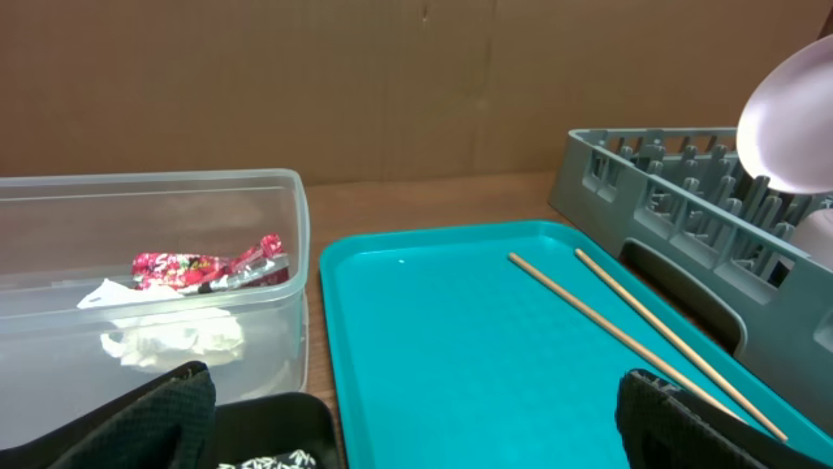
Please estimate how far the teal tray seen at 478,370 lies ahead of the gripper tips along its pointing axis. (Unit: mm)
173mm
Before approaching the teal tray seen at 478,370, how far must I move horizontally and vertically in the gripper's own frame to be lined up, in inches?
right: 1.8in and down: 6.3in
